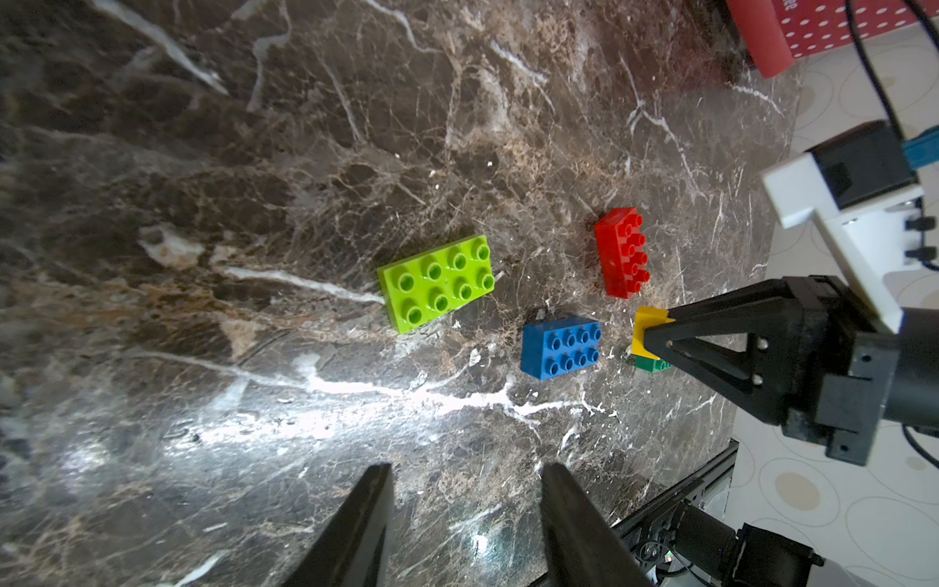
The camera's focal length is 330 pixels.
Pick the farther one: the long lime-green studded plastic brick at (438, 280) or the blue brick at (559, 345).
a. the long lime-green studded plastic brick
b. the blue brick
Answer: b.
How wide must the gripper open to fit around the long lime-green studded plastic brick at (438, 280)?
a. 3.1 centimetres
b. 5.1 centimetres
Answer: a.
